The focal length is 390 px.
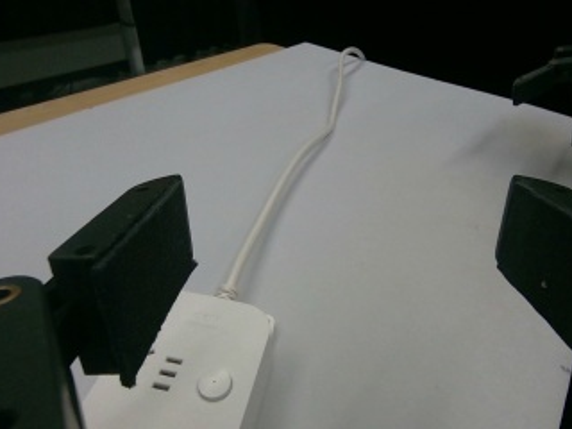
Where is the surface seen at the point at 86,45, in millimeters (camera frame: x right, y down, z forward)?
(-692, -591, 1406)

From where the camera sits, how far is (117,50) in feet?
4.845

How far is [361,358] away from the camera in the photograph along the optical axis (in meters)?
0.218

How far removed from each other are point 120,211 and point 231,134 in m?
0.358

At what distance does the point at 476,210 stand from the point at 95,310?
327mm

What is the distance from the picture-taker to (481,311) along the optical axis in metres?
0.242

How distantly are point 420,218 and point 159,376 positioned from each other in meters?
0.229

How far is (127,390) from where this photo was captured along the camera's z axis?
0.174 metres

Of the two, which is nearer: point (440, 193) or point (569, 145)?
point (440, 193)

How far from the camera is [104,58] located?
1458 mm

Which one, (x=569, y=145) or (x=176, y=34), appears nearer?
(x=569, y=145)

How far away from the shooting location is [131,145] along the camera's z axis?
410 millimetres

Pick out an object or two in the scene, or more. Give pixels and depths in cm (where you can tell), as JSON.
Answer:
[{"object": "cable", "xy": [290, 174]}, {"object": "strip", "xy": [195, 376], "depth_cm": 17.9}]

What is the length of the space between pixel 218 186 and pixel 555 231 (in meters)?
0.299

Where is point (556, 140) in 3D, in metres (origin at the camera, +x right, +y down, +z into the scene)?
(0.325, -0.089, 0.439)

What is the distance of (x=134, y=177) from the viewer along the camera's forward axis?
14.26 inches

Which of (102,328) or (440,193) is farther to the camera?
(440,193)

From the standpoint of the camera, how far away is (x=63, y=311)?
0.068m
